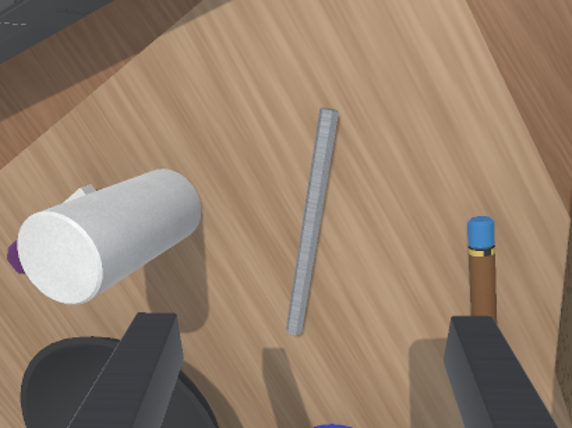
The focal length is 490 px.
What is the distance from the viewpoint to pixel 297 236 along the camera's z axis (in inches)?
6.90

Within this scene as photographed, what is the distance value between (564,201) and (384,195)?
54mm

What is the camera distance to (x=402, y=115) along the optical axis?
15.3 centimetres

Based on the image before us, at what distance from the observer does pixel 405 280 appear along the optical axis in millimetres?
167

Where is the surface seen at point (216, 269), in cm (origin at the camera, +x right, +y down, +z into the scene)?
(-2.7, 2.2, 19.0)

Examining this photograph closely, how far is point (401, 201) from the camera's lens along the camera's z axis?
0.160 meters

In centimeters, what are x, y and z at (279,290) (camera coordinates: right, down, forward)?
(-0.2, 2.9, 18.4)

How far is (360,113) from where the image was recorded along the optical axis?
0.514ft

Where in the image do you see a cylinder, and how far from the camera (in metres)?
(106,234), 0.135 metres

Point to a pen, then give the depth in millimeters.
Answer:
(482, 266), 150 millimeters

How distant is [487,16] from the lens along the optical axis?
141mm

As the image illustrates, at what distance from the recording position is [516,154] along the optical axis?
14.6 cm

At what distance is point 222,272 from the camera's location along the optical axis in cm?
18.9
